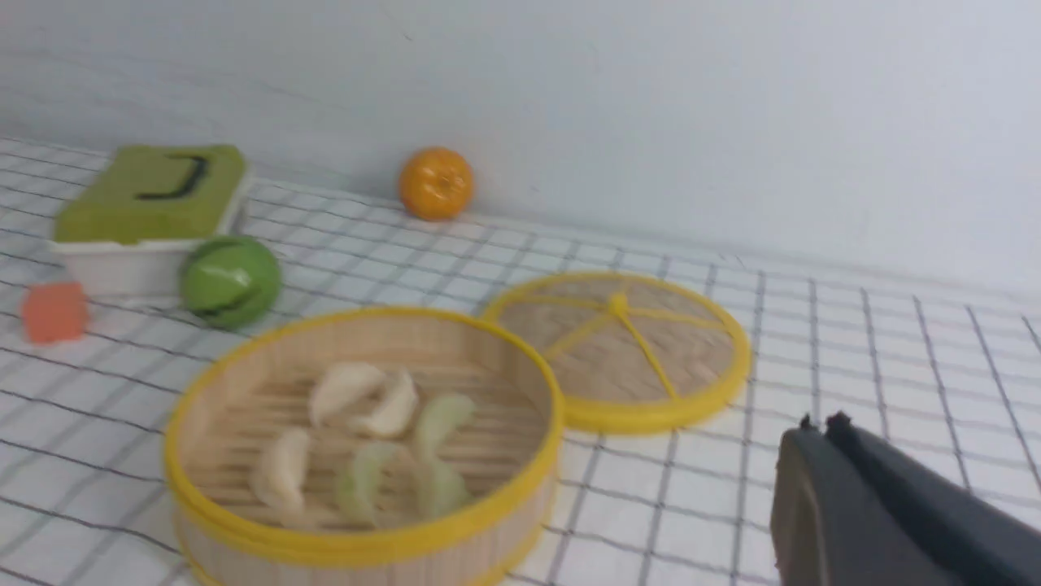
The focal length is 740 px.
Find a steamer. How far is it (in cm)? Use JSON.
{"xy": [357, 554], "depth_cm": 34.3}
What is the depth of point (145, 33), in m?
0.830
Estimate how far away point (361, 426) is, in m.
0.444
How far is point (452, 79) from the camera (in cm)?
75.1
